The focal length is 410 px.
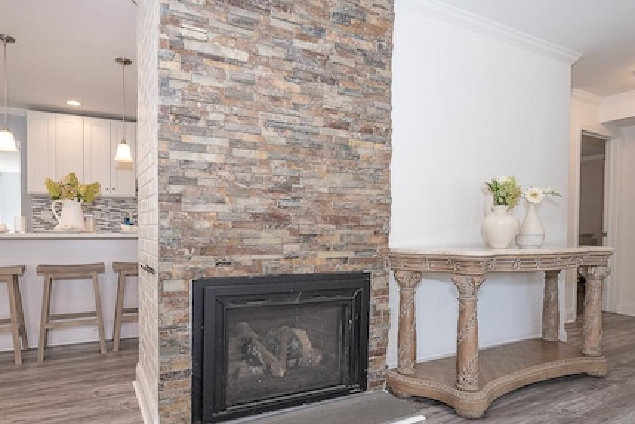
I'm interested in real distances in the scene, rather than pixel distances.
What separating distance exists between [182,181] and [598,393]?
9.19ft

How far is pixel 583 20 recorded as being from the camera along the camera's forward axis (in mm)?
3274

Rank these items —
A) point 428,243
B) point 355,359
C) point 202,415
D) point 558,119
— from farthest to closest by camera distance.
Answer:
1. point 558,119
2. point 428,243
3. point 355,359
4. point 202,415

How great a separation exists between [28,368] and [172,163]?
6.98 ft

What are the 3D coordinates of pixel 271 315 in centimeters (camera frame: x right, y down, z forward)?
(-25, 55, 211)

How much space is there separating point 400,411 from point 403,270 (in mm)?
790

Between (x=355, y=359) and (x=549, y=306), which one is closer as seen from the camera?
(x=355, y=359)

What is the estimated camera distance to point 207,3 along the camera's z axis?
78.6 inches

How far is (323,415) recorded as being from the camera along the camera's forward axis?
2.08 metres

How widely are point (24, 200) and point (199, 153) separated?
4.58 m

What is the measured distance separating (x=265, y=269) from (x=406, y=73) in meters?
1.63

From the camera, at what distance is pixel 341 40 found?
2.42m

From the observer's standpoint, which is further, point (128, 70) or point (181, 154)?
point (128, 70)

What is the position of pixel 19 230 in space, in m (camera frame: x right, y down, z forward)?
(-2.69, 0.17, 3.46)

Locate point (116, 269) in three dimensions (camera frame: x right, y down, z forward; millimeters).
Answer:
(-1729, 491, 3318)

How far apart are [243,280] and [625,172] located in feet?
17.2

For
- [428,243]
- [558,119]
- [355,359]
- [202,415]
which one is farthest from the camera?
[558,119]

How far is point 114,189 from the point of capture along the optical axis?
550 cm

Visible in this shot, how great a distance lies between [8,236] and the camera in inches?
120

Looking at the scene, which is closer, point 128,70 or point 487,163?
point 487,163

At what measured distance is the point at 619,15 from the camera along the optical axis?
324cm

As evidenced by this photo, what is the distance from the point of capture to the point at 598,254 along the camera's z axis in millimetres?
2908

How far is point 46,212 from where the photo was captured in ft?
17.2
